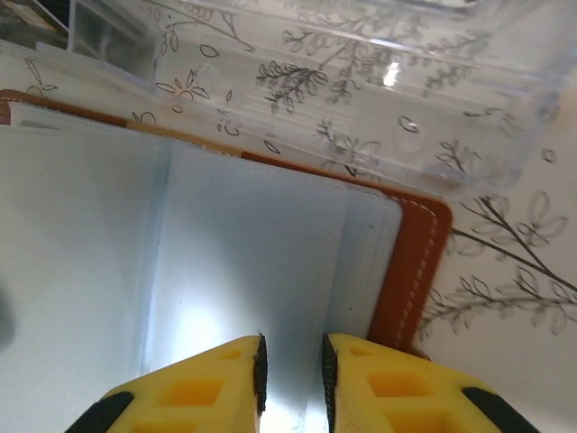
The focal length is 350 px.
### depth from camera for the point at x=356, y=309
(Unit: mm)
95 mm.

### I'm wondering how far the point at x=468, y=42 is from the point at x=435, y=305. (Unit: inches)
2.6 in.

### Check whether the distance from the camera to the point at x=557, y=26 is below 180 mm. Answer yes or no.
Yes.

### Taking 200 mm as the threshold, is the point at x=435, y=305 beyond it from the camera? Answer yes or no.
No.

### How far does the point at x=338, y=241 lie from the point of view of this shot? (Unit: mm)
93 mm.

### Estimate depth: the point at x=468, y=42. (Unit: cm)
8.2 cm.

